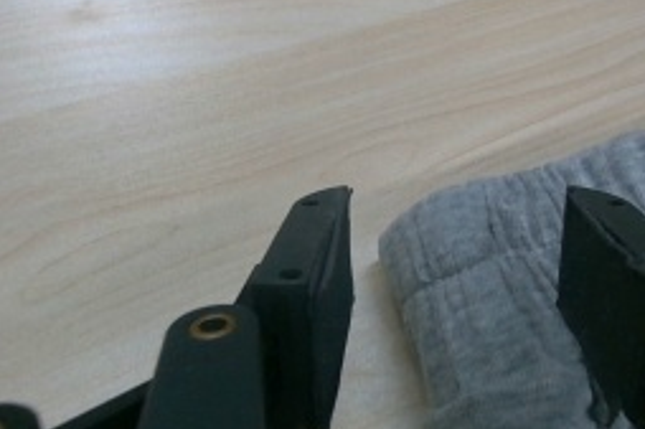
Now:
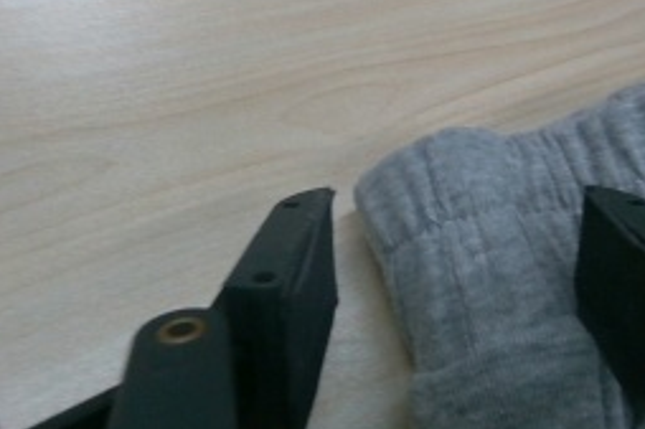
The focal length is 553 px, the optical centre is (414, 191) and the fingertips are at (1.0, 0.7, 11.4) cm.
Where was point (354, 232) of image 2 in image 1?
[376, 280]
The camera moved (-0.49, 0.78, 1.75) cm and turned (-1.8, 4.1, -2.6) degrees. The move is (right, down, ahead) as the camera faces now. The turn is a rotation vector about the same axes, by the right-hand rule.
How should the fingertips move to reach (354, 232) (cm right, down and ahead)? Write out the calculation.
Same point in image 1: (376, 280)
Lens distortion: small
Corrected for the turn = (376, 280) rotated by (1.8, -4.1, 2.6) degrees = (333, 260)
Disparity in y = 260 - 232 = 28 px
Pixels from centre = 260 - 191 = 69 px
Depth = (focal length · move down - pixels from centre · move ahead) / disparity = (553 · 0.78 - 69 · 1.75) / 28 = (431.34 - 120.75) / 28 = 310.59 / 28 = 11.1 cm
Right of the camera = (x - centre x) · depth / focal length = (354 - 414) · 11.1 / 553 = -1.2 cm
Down from the camera = (y - centre y) · depth / focal length = (232 - 191) · 11.1 / 553 = 0.8 cm
From the fingertips = (right, down, depth) - fingertips = (-1.2, 0.8, 11.1) - (1.0, 0.7, 11.4) = (-2.2, 0.1, -0.3) cm
If I closed now, would that point be between the fingertips? maybe
